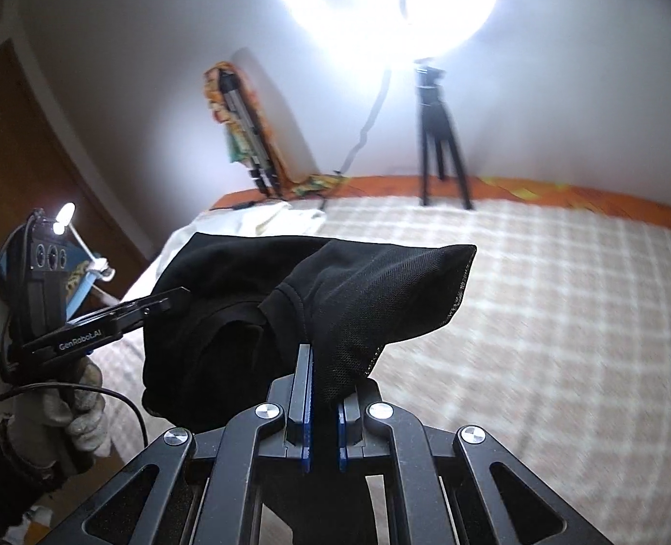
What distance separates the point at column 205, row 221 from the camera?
51.2 cm.
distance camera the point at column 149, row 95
63.0 cm.
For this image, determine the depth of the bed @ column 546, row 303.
24.3 cm.
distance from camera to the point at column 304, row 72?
43.2 cm.
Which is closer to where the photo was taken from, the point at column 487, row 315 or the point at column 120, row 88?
The point at column 487, row 315.
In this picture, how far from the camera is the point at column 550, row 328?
22.4 cm.
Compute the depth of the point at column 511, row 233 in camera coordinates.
32.5 cm.
